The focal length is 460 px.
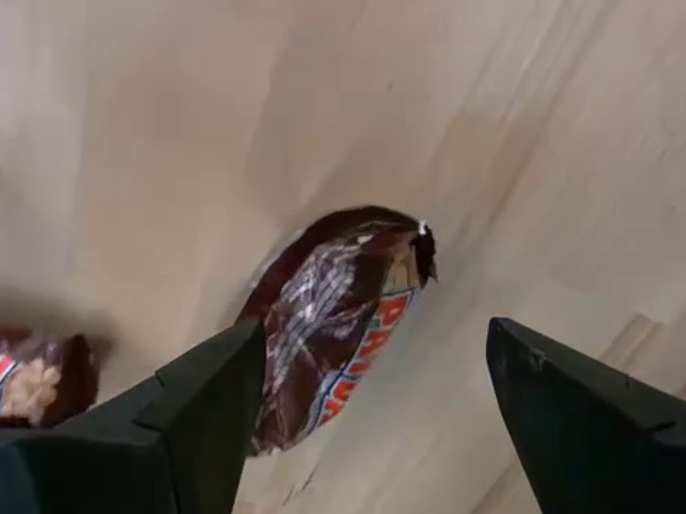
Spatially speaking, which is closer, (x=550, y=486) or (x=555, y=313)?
(x=550, y=486)

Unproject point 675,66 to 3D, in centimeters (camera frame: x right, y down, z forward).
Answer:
(7.9, -4.5, 10.9)

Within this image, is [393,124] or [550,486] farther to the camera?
[393,124]

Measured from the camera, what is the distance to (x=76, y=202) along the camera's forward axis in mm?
135

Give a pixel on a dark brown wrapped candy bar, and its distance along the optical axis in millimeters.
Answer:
[336, 331], 117 millimeters

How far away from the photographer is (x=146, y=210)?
0.135 m

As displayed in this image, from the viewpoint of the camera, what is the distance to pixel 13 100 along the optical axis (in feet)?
0.406

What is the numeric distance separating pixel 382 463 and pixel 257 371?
100 mm

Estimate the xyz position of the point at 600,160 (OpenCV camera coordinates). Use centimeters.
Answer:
(6.7, -2.5, 12.0)

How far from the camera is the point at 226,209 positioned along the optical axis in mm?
133

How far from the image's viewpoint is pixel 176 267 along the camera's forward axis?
14.3 centimetres

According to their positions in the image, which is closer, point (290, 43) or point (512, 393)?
point (512, 393)

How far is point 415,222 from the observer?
130 millimetres

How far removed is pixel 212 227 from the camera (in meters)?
0.136

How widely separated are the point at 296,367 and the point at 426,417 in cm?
6.3

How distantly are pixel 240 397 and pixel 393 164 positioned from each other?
72mm

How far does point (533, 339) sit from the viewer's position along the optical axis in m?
0.091

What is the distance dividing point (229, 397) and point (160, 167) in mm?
77
